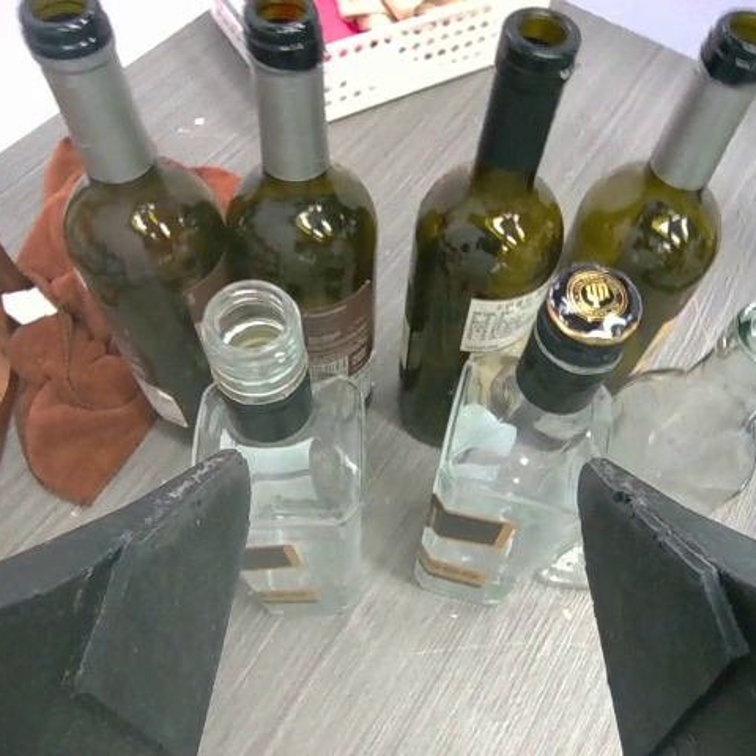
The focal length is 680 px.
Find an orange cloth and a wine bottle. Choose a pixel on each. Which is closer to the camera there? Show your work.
Orange cloth: pixel (81, 405), depth ≈ 44.2 cm
Wine bottle: pixel (145, 232), depth ≈ 29.9 cm
Compare the depths: 29.9 < 44.2
Answer: wine bottle
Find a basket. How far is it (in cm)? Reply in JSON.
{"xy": [391, 62], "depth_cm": 60.4}
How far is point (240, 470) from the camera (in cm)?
14.2
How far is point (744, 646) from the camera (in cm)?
7.1
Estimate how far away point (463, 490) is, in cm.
27.4
